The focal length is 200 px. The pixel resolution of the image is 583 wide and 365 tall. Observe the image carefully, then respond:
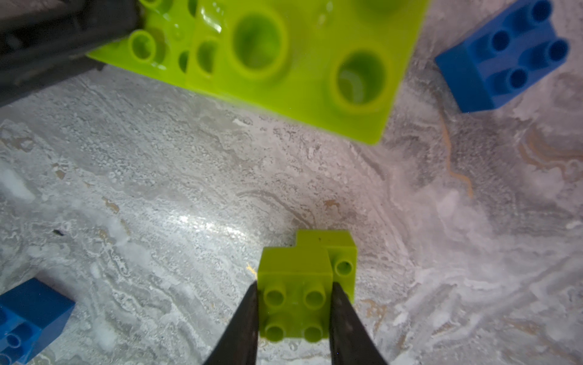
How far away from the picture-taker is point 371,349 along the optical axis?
0.06 metres

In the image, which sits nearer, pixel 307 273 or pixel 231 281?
pixel 307 273

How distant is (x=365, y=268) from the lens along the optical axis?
0.417ft

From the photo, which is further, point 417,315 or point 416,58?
point 417,315

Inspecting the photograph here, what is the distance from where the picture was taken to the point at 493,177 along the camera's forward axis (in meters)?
0.11

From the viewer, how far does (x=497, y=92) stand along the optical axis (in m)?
0.09

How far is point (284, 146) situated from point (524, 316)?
18.2cm

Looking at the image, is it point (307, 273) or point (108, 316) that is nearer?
point (307, 273)

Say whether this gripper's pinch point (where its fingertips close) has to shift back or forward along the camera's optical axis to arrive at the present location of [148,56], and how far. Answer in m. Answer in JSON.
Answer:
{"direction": "back", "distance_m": 0.023}

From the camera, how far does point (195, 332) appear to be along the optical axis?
0.14 m

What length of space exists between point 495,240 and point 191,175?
0.18 meters

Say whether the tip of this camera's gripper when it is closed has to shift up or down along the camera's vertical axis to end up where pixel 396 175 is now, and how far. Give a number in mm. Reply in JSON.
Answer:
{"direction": "up", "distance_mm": 52}

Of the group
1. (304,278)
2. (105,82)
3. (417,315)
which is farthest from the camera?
(417,315)

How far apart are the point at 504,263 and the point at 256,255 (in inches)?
5.94

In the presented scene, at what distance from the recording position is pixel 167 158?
0.12 metres

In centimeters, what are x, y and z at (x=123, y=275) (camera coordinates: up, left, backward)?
(-5.9, 11.1, -13.4)

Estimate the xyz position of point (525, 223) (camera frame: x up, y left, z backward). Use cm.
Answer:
(-2.5, -13.6, -11.9)

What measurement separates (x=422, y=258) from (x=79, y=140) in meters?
0.21

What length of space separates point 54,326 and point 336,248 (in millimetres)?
186

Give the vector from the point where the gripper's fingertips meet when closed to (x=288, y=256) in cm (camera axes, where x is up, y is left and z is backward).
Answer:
(1.7, 0.2, 0.0)

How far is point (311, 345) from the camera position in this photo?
0.14m

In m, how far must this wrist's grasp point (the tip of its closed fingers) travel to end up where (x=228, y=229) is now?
0.05

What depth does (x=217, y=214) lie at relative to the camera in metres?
0.12

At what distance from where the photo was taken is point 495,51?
3.22 inches

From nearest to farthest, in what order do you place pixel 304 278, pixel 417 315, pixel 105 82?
1. pixel 304 278
2. pixel 105 82
3. pixel 417 315

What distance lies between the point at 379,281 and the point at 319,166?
7.8 centimetres

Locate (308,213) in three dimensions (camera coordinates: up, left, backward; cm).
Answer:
(-2.0, -1.0, -12.2)
